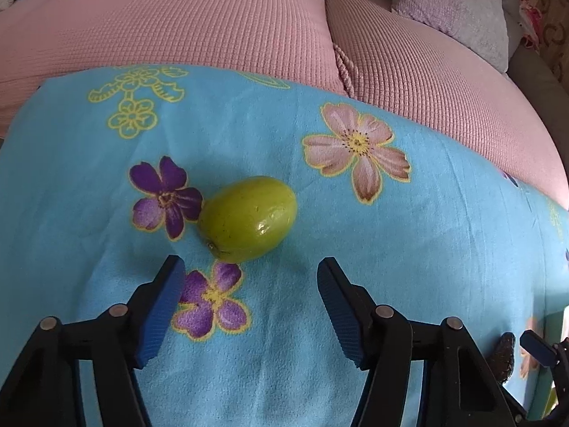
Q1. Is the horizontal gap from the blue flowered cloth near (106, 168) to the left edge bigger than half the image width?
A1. No

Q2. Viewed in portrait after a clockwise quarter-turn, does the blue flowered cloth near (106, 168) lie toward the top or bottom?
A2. Top

